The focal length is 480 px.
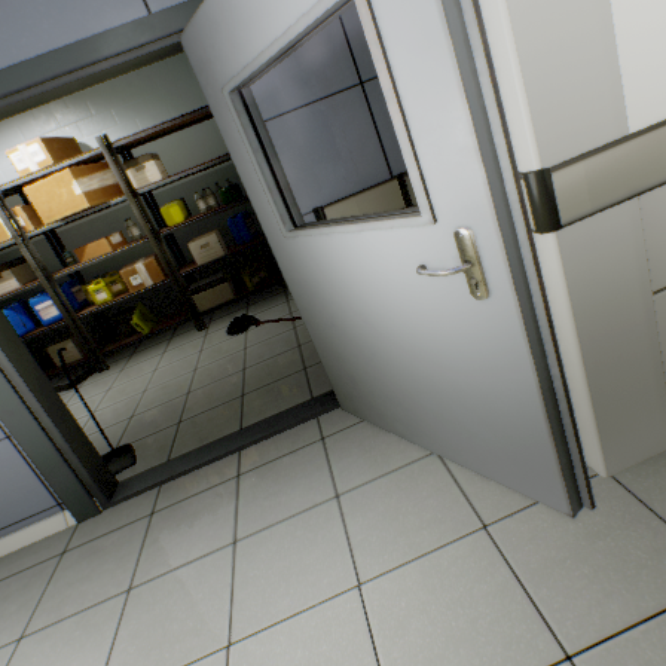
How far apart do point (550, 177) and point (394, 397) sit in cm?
119

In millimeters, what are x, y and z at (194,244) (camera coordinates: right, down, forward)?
(-1524, -985, 5317)

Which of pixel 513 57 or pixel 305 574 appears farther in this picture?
pixel 305 574

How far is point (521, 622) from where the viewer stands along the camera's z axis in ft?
4.58

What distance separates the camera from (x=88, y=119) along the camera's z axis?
548cm

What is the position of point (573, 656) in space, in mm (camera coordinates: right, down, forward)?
(646, 864, 1268)

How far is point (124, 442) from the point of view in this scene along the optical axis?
365 cm

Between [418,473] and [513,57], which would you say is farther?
[418,473]

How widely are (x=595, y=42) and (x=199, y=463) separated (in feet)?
8.90

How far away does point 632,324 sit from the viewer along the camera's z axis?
5.01ft

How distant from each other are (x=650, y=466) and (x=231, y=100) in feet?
7.08

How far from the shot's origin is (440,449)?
6.84 ft

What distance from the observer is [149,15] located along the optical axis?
82.9 inches

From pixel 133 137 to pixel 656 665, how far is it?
5521 mm

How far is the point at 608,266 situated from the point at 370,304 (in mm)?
861

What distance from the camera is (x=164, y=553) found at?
2.31m

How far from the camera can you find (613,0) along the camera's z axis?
1229 mm

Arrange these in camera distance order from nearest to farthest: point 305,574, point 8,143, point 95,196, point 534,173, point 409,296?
point 534,173 → point 409,296 → point 305,574 → point 95,196 → point 8,143

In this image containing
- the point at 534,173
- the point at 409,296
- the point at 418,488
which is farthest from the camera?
the point at 418,488

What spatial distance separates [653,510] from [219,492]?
198 cm

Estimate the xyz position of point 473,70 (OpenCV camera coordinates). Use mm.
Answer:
(339, -628, 1108)

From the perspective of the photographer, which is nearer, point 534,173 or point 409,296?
point 534,173

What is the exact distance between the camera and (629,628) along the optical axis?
1271 mm
